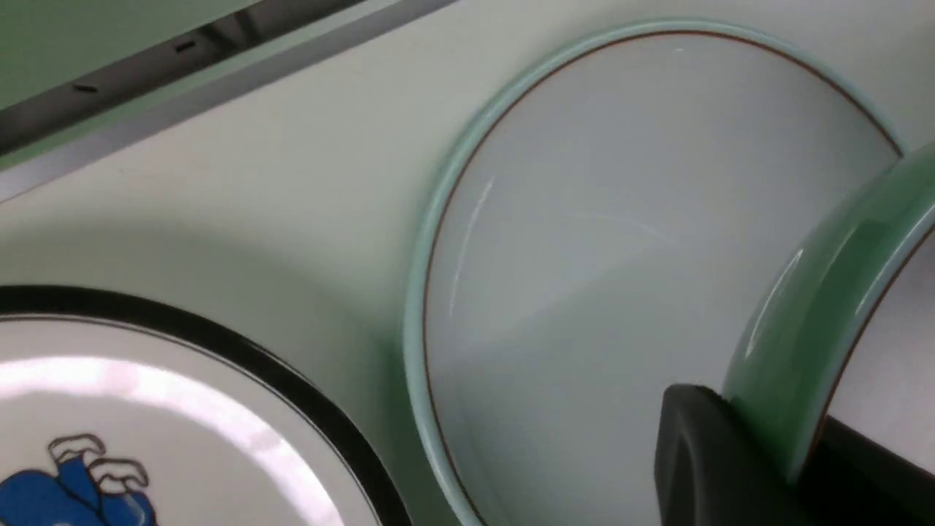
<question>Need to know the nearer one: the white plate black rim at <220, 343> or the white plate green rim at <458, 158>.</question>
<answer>white plate black rim</answer>
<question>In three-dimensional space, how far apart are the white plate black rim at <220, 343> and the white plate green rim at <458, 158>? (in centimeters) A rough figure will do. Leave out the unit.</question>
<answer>9</answer>
